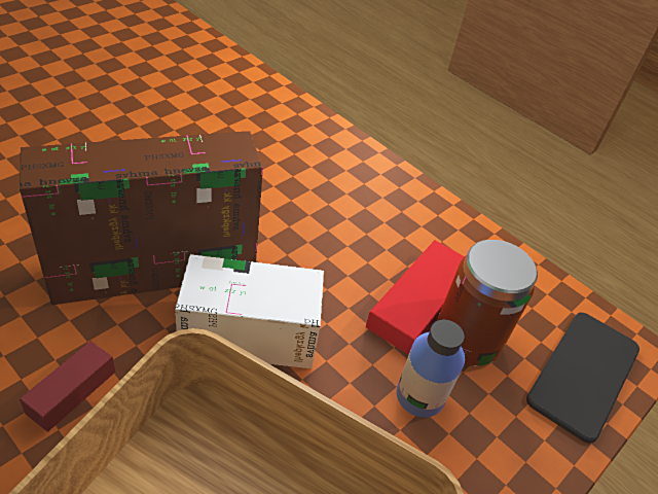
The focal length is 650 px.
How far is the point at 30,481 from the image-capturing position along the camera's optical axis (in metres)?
0.455

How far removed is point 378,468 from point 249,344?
0.559 ft

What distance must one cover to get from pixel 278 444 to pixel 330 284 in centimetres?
20.4

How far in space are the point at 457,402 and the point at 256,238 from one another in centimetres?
26.3

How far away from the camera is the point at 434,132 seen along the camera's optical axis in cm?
238.1

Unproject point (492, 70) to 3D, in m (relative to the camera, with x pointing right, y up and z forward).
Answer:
(0.640, 0.689, 2.543)

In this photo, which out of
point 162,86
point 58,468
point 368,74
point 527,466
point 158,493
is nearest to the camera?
point 58,468

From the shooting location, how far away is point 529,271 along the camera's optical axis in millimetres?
616

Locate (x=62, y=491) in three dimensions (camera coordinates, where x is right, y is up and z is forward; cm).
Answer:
(-20.6, -18.9, 50.4)

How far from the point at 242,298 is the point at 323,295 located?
5.25 inches

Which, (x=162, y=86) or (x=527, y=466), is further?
(x=162, y=86)

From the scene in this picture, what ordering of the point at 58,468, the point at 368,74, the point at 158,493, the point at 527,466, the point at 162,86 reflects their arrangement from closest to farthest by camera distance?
the point at 58,468
the point at 158,493
the point at 527,466
the point at 162,86
the point at 368,74

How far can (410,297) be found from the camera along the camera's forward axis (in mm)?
698

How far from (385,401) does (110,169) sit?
339mm

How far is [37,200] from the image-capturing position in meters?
0.566

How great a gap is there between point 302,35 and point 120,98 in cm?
195.6

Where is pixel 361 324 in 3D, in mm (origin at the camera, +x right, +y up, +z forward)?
(35, -83, 700)

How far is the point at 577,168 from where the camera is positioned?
2.341m

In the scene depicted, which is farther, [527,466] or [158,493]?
[527,466]

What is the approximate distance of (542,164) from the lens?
2.330m

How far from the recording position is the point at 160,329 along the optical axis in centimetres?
66.2

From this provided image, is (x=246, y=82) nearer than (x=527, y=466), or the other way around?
(x=527, y=466)

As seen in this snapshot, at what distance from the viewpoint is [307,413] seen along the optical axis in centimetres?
55.2
